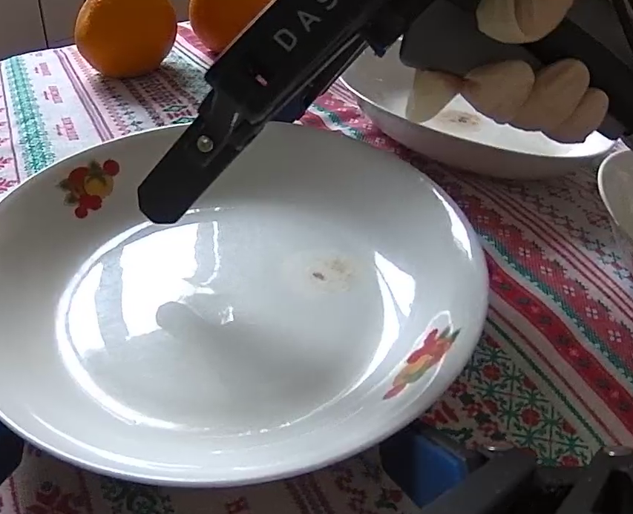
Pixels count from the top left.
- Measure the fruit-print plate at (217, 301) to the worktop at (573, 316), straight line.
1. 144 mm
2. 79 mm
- 1
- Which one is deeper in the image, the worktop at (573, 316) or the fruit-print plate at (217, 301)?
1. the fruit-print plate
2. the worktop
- 2
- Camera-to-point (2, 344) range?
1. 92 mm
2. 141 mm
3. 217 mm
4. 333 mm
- 2
